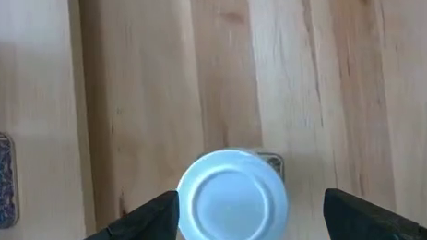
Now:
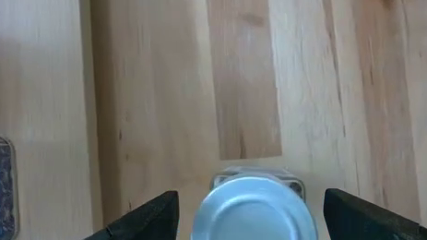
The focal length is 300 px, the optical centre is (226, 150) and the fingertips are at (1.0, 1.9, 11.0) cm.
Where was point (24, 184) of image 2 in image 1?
[23, 174]
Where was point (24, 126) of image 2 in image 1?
[21, 122]
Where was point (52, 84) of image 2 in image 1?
[45, 83]
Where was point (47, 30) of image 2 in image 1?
[40, 33]
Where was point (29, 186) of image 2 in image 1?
[27, 176]
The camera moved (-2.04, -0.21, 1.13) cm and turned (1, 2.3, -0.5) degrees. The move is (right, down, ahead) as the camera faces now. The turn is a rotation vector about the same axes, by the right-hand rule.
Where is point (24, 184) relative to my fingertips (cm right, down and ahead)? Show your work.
In image 1: (23, 174)
Lens distortion: small
With the camera's turn undone = (23, 174) rotated by (-1, -2.3, 0.5) degrees = (4, 178)
Parallax in x = 4 - 24 = -20 px
Pixels from centre = 4 - 226 = -222 px
Depth = (focal length · move right - pixels from centre · move ahead) / parallax = (300 · (-2.04) - (-222) · 1.13) / (-20) = (-612 - (-250.86)) / (-20) = -361.14 / (-20) = 18.1 cm
Right of the camera = (x - centre x) · depth / focal length = (24 - 226) · 18.1 / 300 = -12.2 cm
Down from the camera = (y - centre y) · depth / focal length = (184 - 150) · 18.1 / 300 = 2.1 cm
Offset = (right, down, depth) - fingertips = (-12.2, 2.1, 18.1) - (1.0, 1.9, 11.0) = (-13.2, 0.2, 7.1) cm
Between the fingers? no
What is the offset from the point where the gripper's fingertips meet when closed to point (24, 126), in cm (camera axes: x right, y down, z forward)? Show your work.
In image 1: (21, 122)
Lens distortion: small
With the camera's turn undone = (21, 122) rotated by (-1, -2.3, 0.5) degrees = (3, 125)
Parallax in x = 3 - 24 = -21 px
Pixels from centre = 3 - 226 = -223 px
Depth = (focal length · move right - pixels from centre · move ahead) / parallax = (300 · (-2.04) - (-223) · 1.13) / (-21) = (-612 - (-251.99)) / (-21) = -360.01 / (-21) = 17.1 cm
Right of the camera ≈ -11.7 cm
Down from the camera ≈ -1.3 cm
Offset = (right, down, depth) - fingertips = (-11.7, -1.3, 17.1) - (1.0, 1.9, 11.0) = (-12.7, -3.2, 6.1) cm
Between the fingers? no
